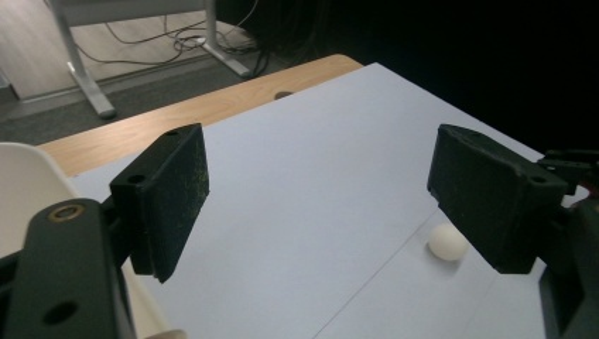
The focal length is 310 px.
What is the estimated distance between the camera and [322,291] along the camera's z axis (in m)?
0.296

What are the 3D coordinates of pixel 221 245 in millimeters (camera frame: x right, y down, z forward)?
(-80, 77, 313)

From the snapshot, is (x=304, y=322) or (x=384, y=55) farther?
(x=384, y=55)

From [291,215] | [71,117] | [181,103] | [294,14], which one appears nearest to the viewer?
[291,215]

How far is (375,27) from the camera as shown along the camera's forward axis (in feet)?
4.885

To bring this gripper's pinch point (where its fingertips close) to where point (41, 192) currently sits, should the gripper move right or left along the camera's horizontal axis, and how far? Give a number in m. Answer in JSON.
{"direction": "left", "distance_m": 0.175}

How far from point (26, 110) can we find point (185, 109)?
55.99 inches

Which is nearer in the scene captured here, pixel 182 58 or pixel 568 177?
pixel 568 177

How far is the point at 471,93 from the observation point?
1.185 m

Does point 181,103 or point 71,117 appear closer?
point 181,103

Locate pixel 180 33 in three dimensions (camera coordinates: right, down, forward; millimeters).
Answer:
(-874, -1002, 2234)

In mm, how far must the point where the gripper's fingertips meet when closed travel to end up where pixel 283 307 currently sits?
216

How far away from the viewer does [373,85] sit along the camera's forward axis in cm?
62.1

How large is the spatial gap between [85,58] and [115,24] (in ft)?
1.769

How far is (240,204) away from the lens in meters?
0.355

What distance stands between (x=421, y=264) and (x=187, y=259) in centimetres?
24.8

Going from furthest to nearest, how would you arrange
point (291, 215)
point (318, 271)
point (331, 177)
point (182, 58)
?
1. point (182, 58)
2. point (331, 177)
3. point (291, 215)
4. point (318, 271)

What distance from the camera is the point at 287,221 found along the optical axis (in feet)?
1.144

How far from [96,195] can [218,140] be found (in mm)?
160

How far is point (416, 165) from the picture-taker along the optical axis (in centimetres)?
45.7

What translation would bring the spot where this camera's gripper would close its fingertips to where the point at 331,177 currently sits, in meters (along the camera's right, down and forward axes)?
(0.038, 0.015, 0.303)

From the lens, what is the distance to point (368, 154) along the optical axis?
45.8cm

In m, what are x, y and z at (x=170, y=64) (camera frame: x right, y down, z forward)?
(-0.814, -0.666, 1.923)

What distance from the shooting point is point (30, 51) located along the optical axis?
1767 millimetres

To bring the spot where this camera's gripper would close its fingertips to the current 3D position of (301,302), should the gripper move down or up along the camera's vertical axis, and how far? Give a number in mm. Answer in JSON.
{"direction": "down", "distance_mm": 129}

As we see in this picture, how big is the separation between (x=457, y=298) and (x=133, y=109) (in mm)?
1653

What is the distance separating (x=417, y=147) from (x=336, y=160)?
0.149 m
